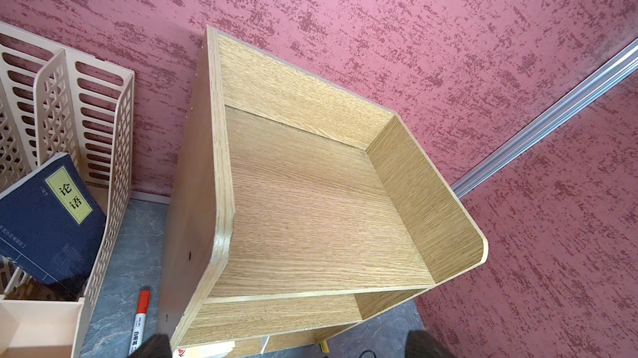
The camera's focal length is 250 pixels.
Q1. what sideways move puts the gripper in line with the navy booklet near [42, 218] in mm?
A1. 340 millimeters left, roughly.

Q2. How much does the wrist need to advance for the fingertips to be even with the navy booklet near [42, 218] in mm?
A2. The navy booklet near [42, 218] is 234 millimeters ahead.

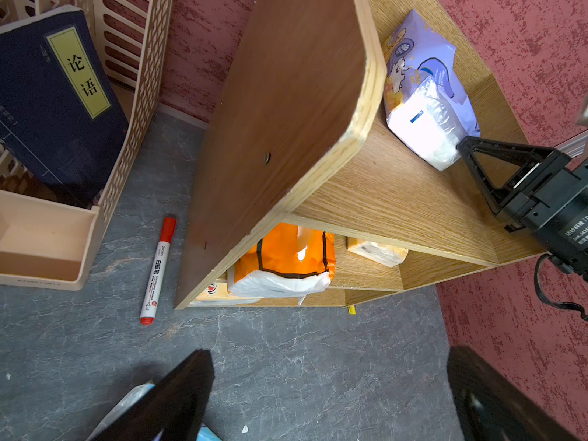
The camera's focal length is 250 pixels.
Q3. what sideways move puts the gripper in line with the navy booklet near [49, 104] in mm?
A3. 301 millimeters left, roughly.

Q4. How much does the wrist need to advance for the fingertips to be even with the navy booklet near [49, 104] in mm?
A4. The navy booklet near [49, 104] is 226 millimeters ahead.

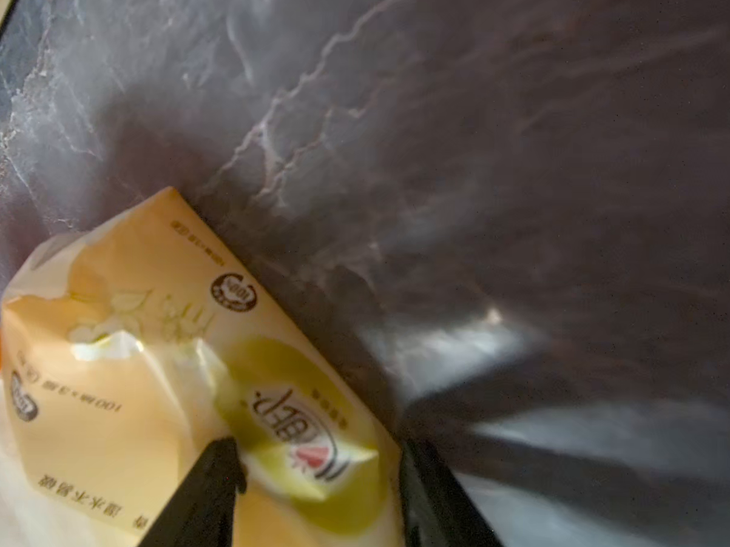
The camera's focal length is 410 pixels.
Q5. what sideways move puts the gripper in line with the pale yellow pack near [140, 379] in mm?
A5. 36 millimeters left, roughly.

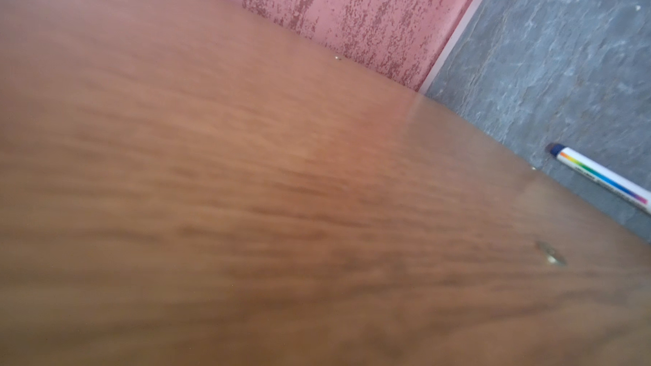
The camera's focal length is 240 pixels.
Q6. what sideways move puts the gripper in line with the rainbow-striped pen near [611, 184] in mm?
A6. 188 millimeters right, roughly.

